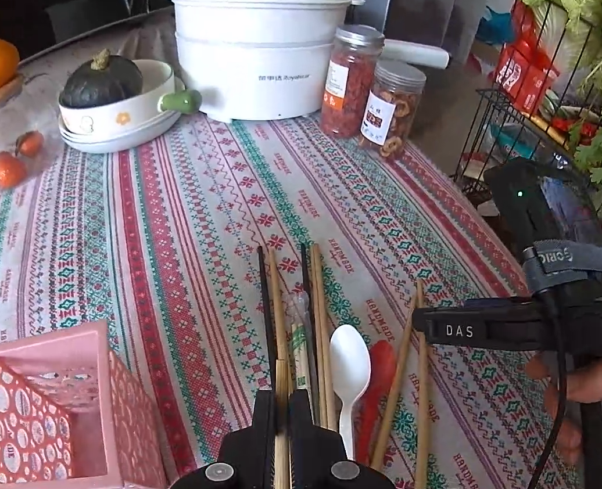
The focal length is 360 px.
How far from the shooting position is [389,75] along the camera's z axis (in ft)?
1.166

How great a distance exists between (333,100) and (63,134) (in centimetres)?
33.8

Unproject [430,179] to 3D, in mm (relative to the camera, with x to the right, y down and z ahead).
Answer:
(162, -86, 424)

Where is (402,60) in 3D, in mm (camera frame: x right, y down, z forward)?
(165, -305, 510)

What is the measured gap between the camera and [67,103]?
340 millimetres

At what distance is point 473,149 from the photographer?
1.785 ft

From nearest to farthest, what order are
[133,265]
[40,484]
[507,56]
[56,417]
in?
[40,484], [56,417], [133,265], [507,56]

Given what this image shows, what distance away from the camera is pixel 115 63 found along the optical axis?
354 mm

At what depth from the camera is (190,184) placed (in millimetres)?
365

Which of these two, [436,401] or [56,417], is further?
[436,401]

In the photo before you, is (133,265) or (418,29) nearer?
(133,265)

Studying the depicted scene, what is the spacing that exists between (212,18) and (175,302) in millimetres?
315

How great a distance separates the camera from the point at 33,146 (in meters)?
0.379

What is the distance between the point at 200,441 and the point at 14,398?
0.401 feet

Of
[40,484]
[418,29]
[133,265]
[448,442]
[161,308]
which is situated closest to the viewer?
[40,484]

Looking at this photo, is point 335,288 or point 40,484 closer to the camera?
point 40,484

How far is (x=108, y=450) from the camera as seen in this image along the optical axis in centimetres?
10.5

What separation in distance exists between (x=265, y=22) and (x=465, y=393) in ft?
1.341

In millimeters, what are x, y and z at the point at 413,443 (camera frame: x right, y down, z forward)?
(81, 134, 210)

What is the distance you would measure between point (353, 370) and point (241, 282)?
0.380 ft

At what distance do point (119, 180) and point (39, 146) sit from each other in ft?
0.582

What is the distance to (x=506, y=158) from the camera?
1.562 feet

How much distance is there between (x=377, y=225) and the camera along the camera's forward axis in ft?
1.163
